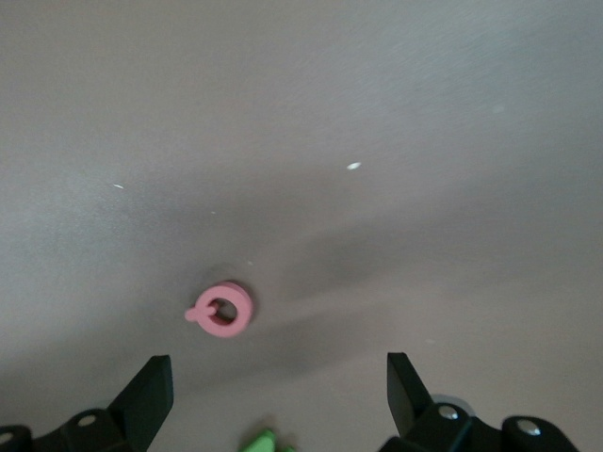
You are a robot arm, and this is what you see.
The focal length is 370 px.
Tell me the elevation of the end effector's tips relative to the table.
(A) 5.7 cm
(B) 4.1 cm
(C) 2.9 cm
A
